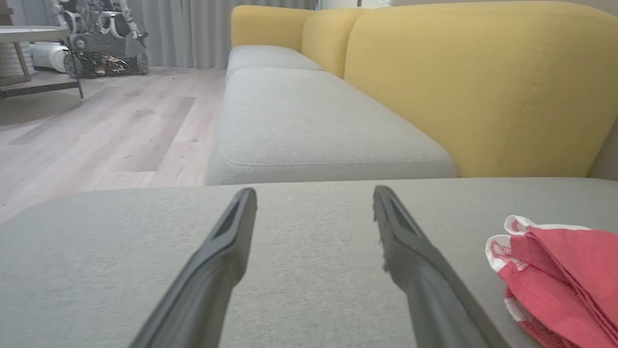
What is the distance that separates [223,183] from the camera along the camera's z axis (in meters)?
0.583

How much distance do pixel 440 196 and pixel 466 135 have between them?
0.364 m

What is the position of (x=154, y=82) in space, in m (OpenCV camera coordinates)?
(-1.362, -0.806, 2.597)

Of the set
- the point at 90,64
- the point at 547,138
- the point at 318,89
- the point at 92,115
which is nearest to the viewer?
the point at 547,138

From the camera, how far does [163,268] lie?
0.896 ft

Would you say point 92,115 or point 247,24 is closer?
point 92,115

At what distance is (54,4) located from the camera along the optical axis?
2574mm

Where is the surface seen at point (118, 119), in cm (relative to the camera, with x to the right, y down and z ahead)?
(-110.4, -31.6, 170.8)

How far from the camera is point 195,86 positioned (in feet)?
8.504

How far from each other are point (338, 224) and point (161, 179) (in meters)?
1.008

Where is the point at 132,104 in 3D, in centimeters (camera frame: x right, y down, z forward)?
(-119.1, -47.0, 199.0)

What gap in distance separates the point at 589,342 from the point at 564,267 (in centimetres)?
5.0

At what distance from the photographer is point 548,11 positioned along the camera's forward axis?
556 millimetres

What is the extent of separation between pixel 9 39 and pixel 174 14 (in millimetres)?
2024

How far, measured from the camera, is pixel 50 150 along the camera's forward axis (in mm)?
1289

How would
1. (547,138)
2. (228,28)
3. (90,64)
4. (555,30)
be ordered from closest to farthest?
(555,30)
(547,138)
(90,64)
(228,28)

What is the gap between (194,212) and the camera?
0.359 metres

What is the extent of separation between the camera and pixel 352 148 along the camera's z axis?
2.098 feet

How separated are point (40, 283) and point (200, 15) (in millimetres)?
3597

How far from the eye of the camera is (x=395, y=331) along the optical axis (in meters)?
0.228

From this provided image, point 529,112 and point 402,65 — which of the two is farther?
point 402,65

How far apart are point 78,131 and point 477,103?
1.789 metres

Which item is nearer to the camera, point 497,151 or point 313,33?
point 497,151
